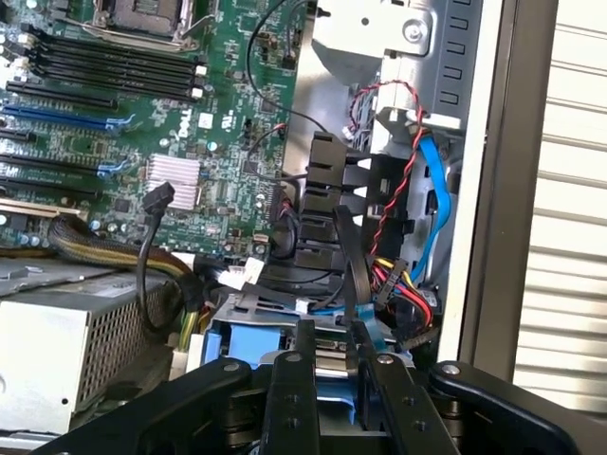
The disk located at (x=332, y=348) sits 21.2 centimeters from the camera.
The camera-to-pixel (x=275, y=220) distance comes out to 34.2 centimeters.
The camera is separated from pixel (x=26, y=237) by 31.6 centimeters.
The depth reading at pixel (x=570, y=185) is 40.2 centimeters.
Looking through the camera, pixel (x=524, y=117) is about 20.5 centimeters away.
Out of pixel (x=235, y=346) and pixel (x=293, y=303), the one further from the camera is pixel (x=293, y=303).
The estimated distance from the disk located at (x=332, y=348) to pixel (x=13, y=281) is 18.9 centimeters.
